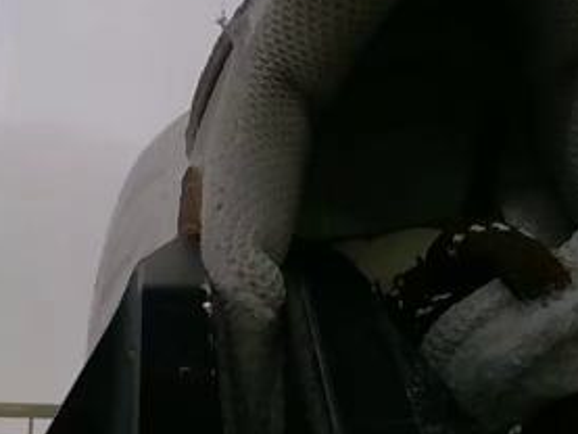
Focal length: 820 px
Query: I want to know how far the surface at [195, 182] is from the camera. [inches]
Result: 3.5 in
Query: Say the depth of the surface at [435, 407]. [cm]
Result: 6.8 cm
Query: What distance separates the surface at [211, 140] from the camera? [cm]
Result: 8.3 cm
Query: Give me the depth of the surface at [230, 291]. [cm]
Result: 7.8 cm
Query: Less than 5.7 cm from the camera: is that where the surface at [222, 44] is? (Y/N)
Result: N
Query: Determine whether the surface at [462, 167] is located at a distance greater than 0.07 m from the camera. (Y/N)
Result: Y
